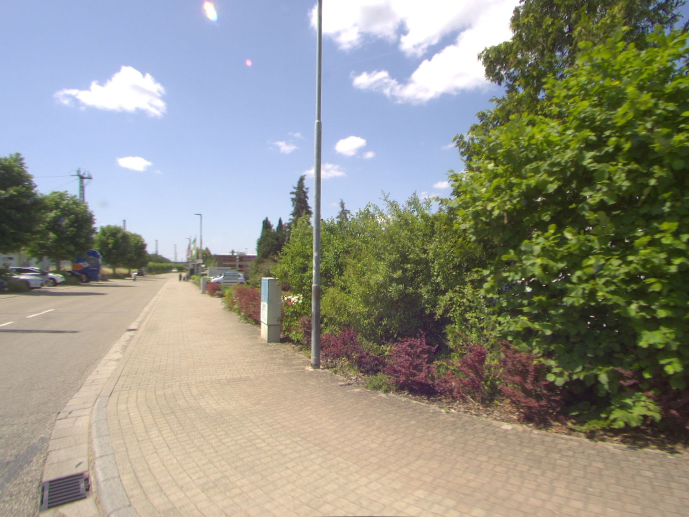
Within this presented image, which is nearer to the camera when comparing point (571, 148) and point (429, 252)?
point (571, 148)

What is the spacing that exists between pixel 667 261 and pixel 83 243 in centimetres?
4915

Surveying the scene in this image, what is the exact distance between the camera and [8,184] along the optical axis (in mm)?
27309

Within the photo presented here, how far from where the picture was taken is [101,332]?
36.0 ft

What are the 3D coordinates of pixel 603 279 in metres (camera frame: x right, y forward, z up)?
(2.25, 3.57, -0.17)

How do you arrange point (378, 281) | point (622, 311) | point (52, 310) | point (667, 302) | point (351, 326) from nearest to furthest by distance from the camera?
point (667, 302), point (622, 311), point (378, 281), point (351, 326), point (52, 310)

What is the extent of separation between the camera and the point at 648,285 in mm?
3400

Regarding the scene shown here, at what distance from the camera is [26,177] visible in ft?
90.0

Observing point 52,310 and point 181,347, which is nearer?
point 181,347

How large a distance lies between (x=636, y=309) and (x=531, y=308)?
117cm

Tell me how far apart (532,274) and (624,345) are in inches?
43.1

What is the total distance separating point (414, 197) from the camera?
6.61 metres

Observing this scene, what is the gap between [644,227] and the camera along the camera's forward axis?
3504 mm

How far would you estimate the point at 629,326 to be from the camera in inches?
139

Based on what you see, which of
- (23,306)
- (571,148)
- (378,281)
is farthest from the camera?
(23,306)

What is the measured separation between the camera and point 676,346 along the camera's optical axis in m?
3.17

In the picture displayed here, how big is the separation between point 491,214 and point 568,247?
2.65 feet

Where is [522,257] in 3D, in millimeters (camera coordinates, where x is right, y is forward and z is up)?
(1971, 4583, 11)

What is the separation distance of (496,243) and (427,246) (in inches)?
42.9

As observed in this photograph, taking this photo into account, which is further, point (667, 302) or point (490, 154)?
point (490, 154)

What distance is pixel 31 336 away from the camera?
1011cm

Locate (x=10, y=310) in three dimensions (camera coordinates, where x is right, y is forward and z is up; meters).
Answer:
(-12.04, 15.84, -1.82)

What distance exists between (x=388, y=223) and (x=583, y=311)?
262cm
